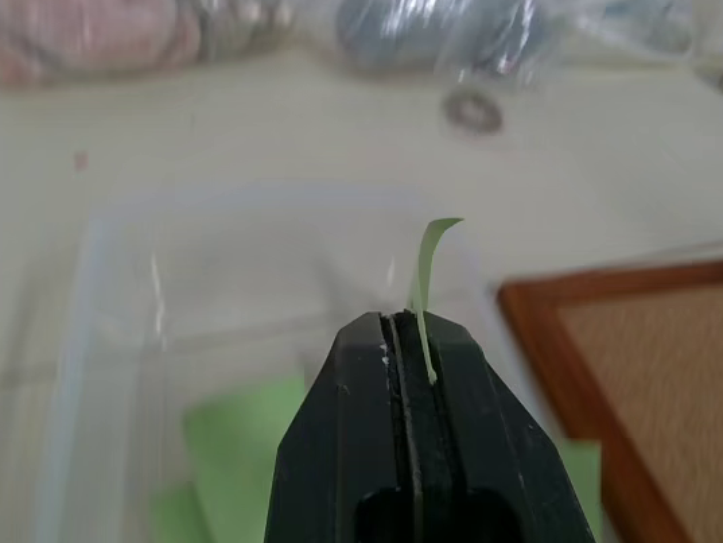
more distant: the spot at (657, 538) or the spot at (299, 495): spot at (657, 538)
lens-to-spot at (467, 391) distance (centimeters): 6.8
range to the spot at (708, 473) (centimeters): 23.8
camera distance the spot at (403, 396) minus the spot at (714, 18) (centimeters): -43.7
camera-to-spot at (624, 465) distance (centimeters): 23.0
